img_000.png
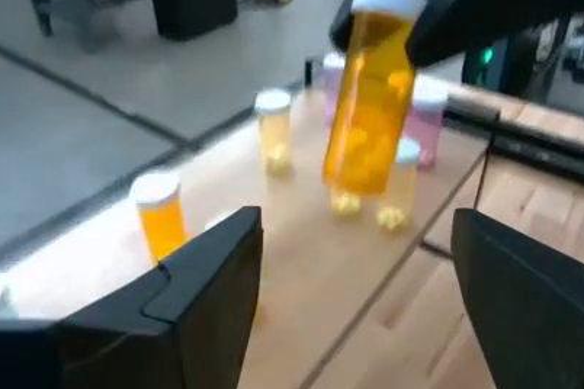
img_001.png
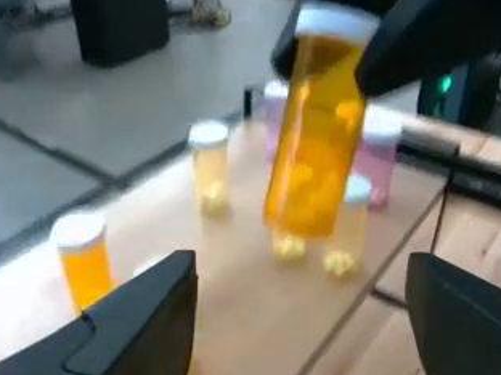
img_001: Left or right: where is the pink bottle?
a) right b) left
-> a) right
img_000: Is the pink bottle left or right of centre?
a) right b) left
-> a) right
